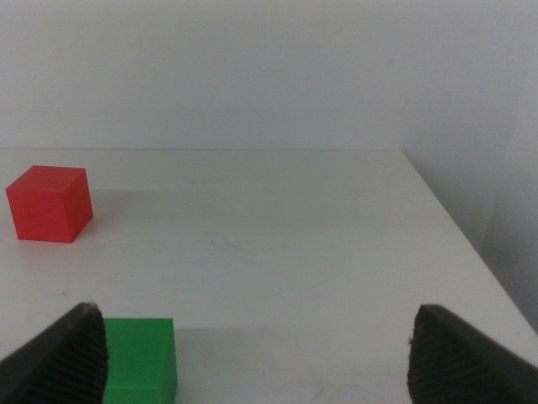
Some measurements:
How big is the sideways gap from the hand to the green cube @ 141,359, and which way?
left: 5.5 centimeters
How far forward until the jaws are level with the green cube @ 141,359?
11.9 centimeters
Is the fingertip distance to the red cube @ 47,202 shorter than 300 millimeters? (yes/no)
no
